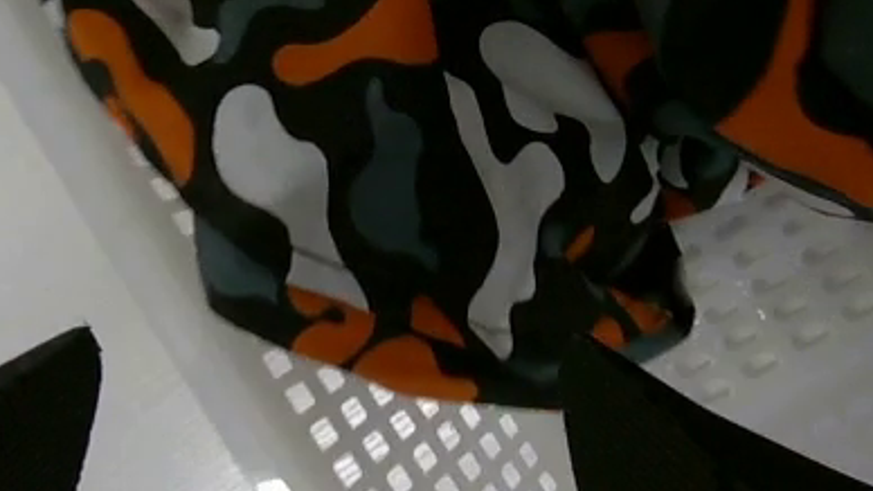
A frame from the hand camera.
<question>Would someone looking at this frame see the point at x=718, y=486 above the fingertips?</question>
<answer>No.</answer>
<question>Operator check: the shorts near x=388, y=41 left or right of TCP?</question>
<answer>Right.</answer>
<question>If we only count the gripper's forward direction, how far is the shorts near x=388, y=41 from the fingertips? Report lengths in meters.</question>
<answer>0.047 m.</answer>
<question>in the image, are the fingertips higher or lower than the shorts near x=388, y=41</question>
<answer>Lower.</answer>
